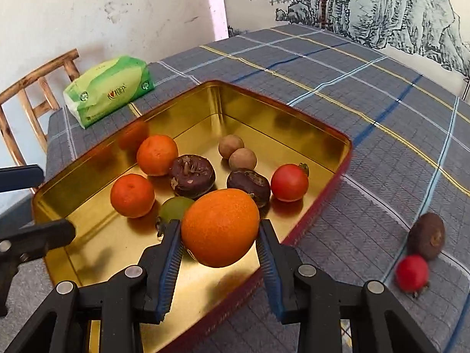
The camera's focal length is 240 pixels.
Which is true of the orange at (220,227) compared with the gold tray at (316,131): it is farther from the camera, or it is closer to the camera?
closer
The tangerine stays put; to reach it, must the orange at (220,227) move farther from the camera or closer to it?
farther
which way should the tangerine move sideways to be horizontally centered in the image? one word please.
right
Across the image, toward the gold tray at (316,131), which way does the tangerine need to go? Left or right?
right
Is a gripper opening of 0.08 m too small to fit around the orange at (220,227)? Yes or no?
no
